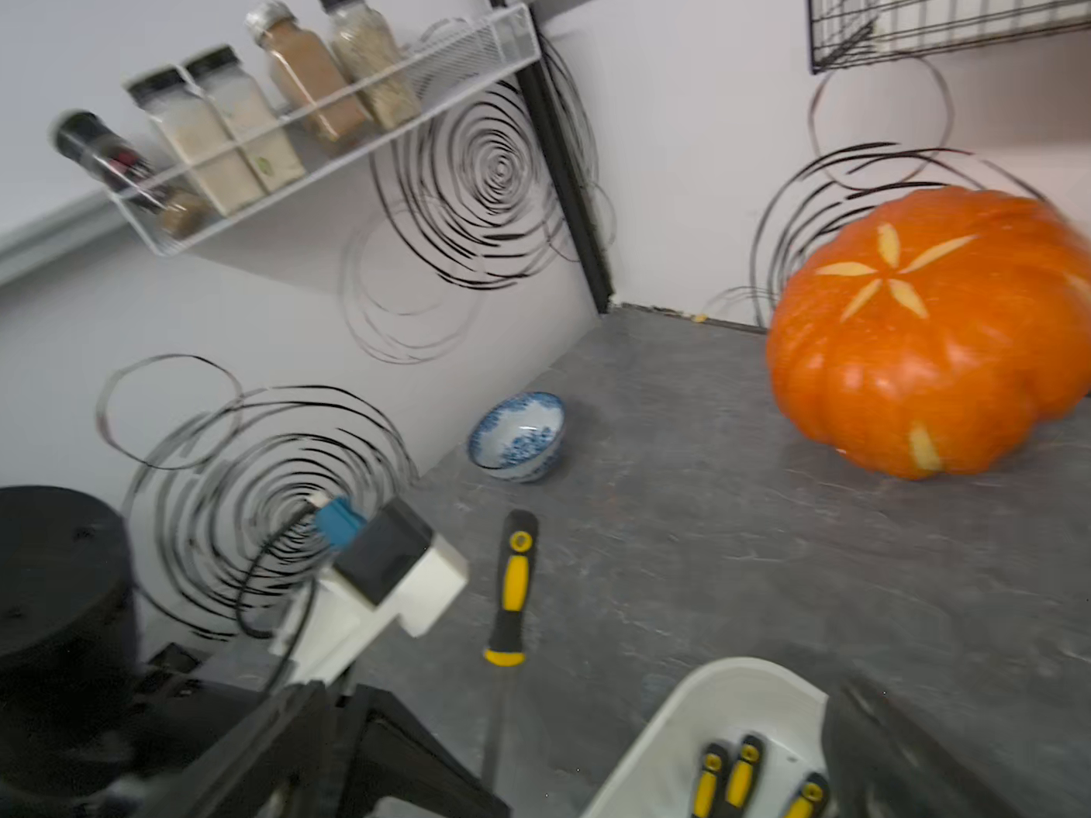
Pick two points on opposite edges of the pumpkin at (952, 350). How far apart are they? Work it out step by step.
True size ≈ 19.9 cm
Opposite edges: (861, 219), (1017, 444)
Size in pixels = √((1017 - 861)² + (444 - 219)²) = 274 px
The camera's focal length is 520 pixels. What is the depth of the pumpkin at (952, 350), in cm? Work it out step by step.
Distance from the camera = focal length × true size / size in pixels = 520 × 19.9 / 274 = 37.8 cm
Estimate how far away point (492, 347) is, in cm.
78.2
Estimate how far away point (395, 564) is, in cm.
20.5
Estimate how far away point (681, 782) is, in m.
0.319
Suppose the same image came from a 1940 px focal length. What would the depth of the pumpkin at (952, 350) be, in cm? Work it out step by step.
Distance from the camera = focal length × true size / size in pixels = 1940 × 19.9 / 274 = 140.9 cm
